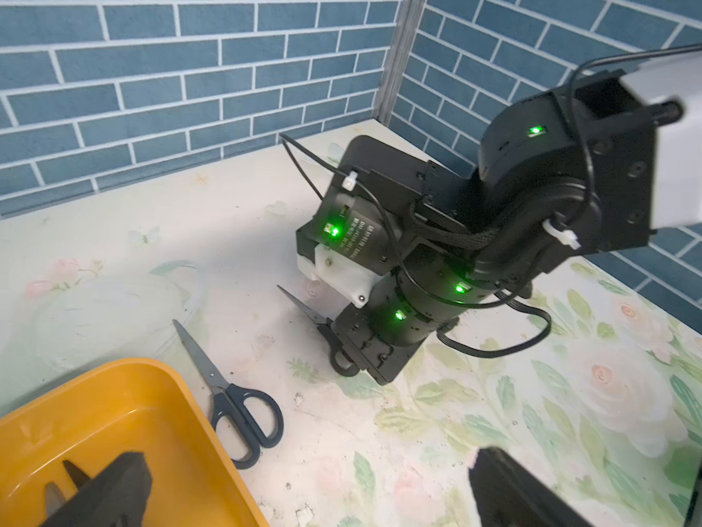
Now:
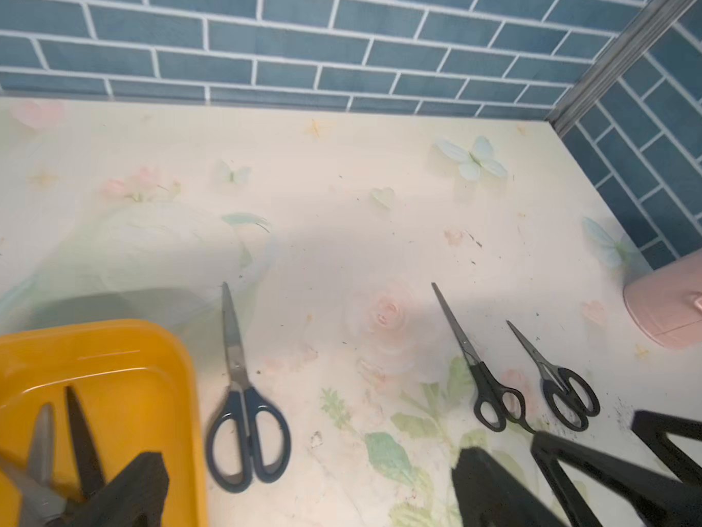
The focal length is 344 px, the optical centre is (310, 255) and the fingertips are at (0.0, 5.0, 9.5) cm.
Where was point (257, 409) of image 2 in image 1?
[243, 398]
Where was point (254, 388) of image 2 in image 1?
[233, 385]
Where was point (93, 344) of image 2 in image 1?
[76, 405]
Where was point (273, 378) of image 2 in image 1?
[245, 371]
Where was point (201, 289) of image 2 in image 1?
[156, 333]
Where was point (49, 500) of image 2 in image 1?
out of view
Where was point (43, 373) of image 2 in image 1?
[32, 459]
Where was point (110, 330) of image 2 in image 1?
[89, 380]
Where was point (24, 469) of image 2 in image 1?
out of view
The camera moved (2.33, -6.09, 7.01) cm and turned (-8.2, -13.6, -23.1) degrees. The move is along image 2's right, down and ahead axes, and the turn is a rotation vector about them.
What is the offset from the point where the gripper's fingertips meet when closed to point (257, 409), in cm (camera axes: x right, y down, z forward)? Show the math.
Same point in image 1: (243, 398)
Lens distortion: small
Corrected for the turn = (243, 398) rotated by (8.2, 13.6, 23.1) degrees = (287, 322)
Parallax in y = 322 - 409 = -87 px
Pixels from centre = 322 - 255 = 67 px
Depth = (focal length * move down - pixels from centre * move ahead) / parallax = (344 * (-6.09) - 67 * 7.01) / (-87) = (-2094.96 - 469.67) / (-87) = -2564.63 / (-87) = 29.5 cm
Right of the camera: about -4.5 cm
Down from the camera: about 12.3 cm
From the fingertips = (right, down, depth) - fingertips = (-4.5, 12.3, 29.5) - (0.0, 5.0, 9.5) = (-4.5, 7.3, 20.0) cm
Between the fingers? no
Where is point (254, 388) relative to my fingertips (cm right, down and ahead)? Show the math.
Same point in image 1: (233, 385)
Lens distortion: small
Corrected for the turn = (233, 385) rotated by (8.2, 13.6, 23.1) degrees = (283, 307)
Parallax in y = 307 - 388 = -81 px
Pixels from centre = 307 - 255 = 52 px
Depth = (focal length * move down - pixels from centre * move ahead) / parallax = (344 * (-6.09) - 52 * 7.01) / (-81) = (-2094.96 - 364.52) / (-81) = -2459.48 / (-81) = 30.4 cm
Right of the camera: about -4.9 cm
Down from the camera: about 11.0 cm
From the fingertips = (right, down, depth) - fingertips = (-4.9, 11.0, 30.4) - (0.0, 5.0, 9.5) = (-4.9, 6.0, 20.9) cm
Between the fingers? no
